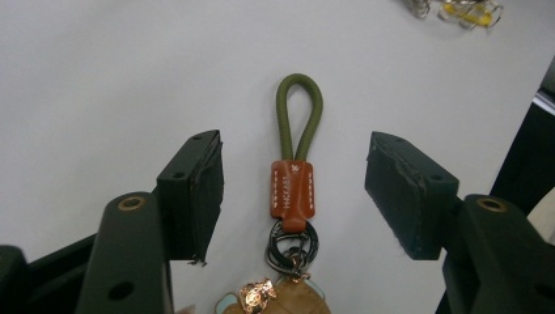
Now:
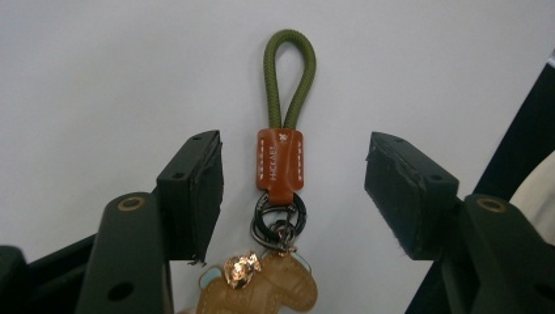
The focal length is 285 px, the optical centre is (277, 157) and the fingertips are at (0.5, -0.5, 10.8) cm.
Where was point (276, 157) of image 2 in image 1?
[289, 187]
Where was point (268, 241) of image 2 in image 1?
[283, 267]
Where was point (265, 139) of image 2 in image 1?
[278, 170]
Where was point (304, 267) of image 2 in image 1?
[318, 294]
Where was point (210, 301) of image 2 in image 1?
out of view
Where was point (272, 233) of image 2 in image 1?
[287, 259]
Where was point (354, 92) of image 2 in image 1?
[358, 128]
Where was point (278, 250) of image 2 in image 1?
[292, 275]
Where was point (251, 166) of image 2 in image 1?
[266, 195]
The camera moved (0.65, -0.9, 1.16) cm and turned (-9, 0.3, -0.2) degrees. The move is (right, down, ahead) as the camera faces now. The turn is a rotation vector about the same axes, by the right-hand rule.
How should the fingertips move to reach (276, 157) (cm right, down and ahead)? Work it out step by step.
In image 1: (289, 187)
Lens distortion: small
Corrected for the turn = (289, 187) rotated by (9, -0.3, 0.2) degrees = (287, 142)
Disparity in y = 142 - 157 = -15 px
Pixels from centre = 142 - 157 = -15 px
Depth = (focal length · move down - pixels from centre · move ahead) / disparity = (285 · (-0.9) - (-15) · 1.16) / (-15) = (-256.5 - (-17.4)) / (-15) = -239.1 / (-15) = 15.9 cm
Right of the camera = (x - centre x) · depth / focal length = (276 - 277) · 15.9 / 285 = -0.1 cm
Down from the camera = (y - centre y) · depth / focal length = (157 - 157) · 15.9 / 285 = 0.0 cm
Offset = (right, down, depth) - fingertips = (-0.1, 0.0, 15.9) - (0.5, -0.5, 10.8) = (-0.6, 0.5, 5.1) cm
Would the fingertips close on that exact spot? no
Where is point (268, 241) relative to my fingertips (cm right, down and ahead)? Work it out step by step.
In image 1: (283, 267)
Lens distortion: small
Corrected for the turn = (283, 267) rotated by (9, -0.3, 0.2) degrees = (281, 218)
Disparity in y = 218 - 241 = -23 px
Pixels from centre = 218 - 157 = 61 px
Depth = (focal length · move down - pixels from centre · move ahead) / disparity = (285 · (-0.9) - 61 · 1.16) / (-23) = (-256.5 - 70.76) / (-23) = -327.26 / (-23) = 14.2 cm
Right of the camera = (x - centre x) · depth / focal length = (268 - 277) · 14.2 / 285 = -0.4 cm
Down from the camera = (y - centre y) · depth / focal length = (241 - 157) · 14.2 / 285 = 4.2 cm
Offset = (right, down, depth) - fingertips = (-0.4, 4.2, 14.2) - (0.5, -0.5, 10.8) = (-0.9, 4.7, 3.4) cm
Would the fingertips close on that exact spot? no
